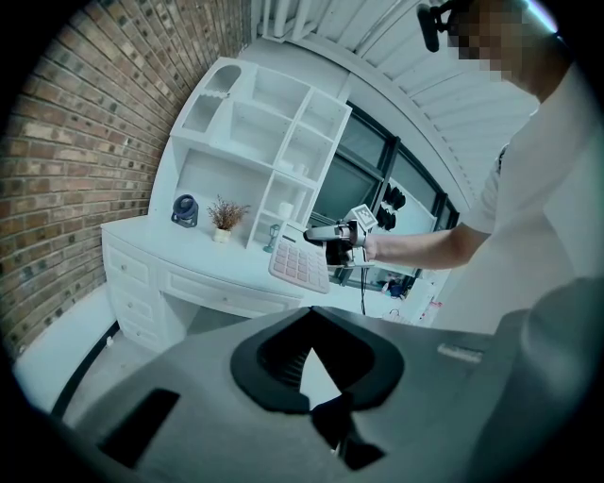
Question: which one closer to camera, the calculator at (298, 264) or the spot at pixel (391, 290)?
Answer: The calculator at (298, 264).

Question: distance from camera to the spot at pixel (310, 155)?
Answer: ~1.01 m.

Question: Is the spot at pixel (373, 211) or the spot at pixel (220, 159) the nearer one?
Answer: The spot at pixel (220, 159).

